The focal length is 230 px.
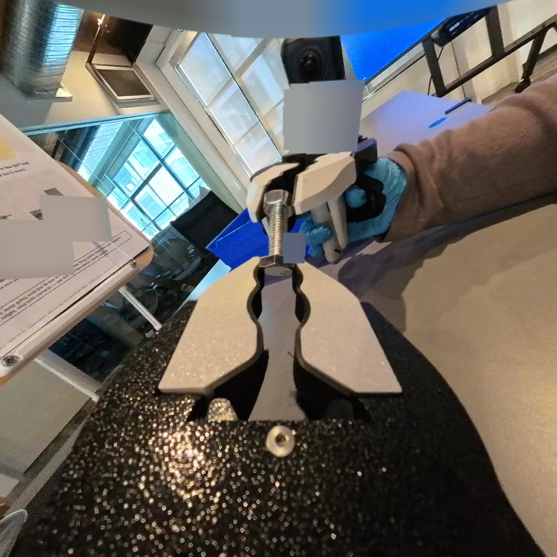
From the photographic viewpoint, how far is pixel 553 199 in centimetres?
19.6

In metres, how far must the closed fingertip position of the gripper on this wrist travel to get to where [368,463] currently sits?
0.109

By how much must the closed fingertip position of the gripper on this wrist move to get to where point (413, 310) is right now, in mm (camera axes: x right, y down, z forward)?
(111, 35, 48)

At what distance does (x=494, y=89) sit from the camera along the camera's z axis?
8.811 feet

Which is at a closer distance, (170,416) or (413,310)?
(170,416)

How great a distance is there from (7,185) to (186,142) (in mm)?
4464

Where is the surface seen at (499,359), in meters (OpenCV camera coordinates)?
(0.126, 0.046, 0.133)

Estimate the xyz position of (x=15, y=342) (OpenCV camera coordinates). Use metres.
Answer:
(-0.319, 0.077, 0.283)

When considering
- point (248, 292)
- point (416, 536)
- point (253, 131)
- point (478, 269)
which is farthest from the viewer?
point (253, 131)

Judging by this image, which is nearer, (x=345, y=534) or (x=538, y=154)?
(x=345, y=534)

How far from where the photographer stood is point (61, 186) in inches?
15.13

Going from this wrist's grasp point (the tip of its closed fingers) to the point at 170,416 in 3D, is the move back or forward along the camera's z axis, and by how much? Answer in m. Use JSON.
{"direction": "back", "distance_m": 0.087}

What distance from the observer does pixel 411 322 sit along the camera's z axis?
7.26 inches

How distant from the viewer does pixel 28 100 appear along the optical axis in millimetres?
2261

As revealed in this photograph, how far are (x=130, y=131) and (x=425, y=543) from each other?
5838 millimetres

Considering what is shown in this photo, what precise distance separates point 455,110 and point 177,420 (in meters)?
0.749

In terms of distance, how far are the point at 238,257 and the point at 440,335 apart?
344mm

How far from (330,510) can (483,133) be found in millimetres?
281

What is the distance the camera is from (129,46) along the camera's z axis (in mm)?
3279

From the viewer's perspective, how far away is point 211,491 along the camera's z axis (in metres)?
0.043

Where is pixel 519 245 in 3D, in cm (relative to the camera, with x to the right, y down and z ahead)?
(18.6, -2.6, 18.1)

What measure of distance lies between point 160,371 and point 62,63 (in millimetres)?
3683

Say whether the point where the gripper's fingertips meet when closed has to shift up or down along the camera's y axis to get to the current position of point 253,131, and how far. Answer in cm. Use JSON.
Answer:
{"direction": "up", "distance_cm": 249.2}

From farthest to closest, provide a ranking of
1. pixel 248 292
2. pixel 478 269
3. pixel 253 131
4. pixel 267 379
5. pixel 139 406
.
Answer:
pixel 253 131, pixel 267 379, pixel 478 269, pixel 248 292, pixel 139 406

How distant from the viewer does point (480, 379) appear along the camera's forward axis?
0.431ft

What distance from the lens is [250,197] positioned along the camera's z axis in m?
0.141

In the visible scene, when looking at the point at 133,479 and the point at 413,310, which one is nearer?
the point at 133,479
